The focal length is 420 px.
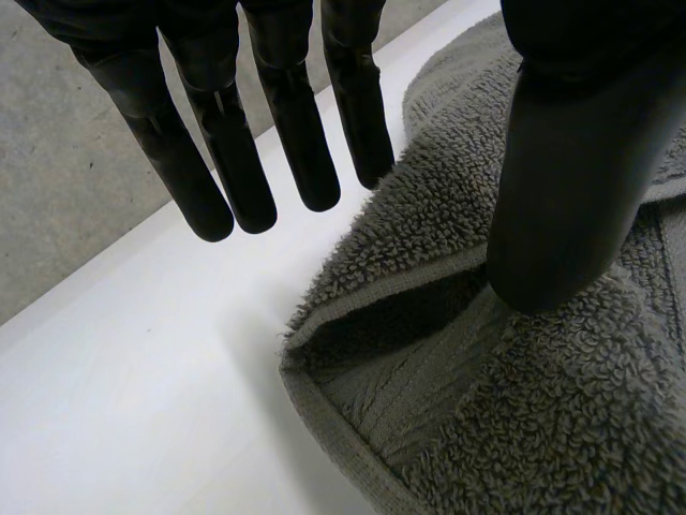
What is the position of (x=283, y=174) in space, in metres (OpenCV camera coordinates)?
(-0.058, -0.084, 0.406)

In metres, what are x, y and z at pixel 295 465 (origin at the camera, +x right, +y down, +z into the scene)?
(-0.017, 0.070, 0.143)

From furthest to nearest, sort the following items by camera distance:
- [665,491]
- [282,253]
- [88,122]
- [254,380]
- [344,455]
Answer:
[88,122] → [282,253] → [254,380] → [344,455] → [665,491]

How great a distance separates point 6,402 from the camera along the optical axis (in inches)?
12.51

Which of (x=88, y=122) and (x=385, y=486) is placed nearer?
(x=385, y=486)

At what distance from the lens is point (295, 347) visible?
0.109 metres

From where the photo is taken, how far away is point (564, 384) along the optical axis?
0.298ft

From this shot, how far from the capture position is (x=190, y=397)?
20.1 cm

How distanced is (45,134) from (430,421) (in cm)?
62.4

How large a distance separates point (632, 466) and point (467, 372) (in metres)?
0.036

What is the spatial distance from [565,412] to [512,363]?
16 mm

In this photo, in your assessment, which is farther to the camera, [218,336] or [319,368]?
[218,336]

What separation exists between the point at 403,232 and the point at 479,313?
0.096ft

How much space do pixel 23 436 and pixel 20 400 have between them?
6.2 cm

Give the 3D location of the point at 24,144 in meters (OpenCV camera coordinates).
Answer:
(-0.402, -0.147, 0.524)

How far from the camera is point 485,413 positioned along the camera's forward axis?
0.311 ft

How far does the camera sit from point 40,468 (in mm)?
219

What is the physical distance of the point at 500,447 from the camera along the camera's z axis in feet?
0.295

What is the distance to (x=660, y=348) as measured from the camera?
0.287 feet

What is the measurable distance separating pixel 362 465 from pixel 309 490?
50 millimetres

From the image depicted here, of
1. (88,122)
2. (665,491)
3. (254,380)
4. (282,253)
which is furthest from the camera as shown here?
(88,122)

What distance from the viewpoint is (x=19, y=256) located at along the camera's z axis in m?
0.550
